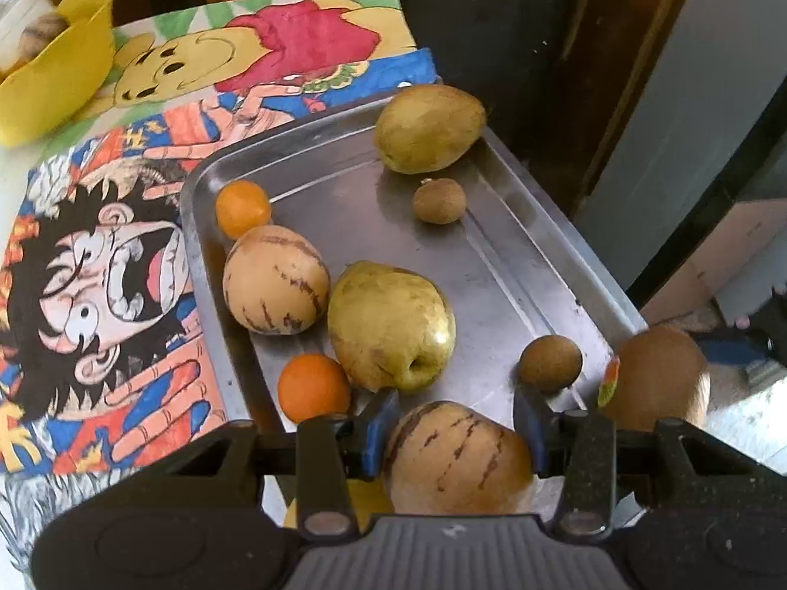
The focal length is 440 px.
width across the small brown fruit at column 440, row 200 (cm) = 3.0
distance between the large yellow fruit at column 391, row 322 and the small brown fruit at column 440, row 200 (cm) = 9.7
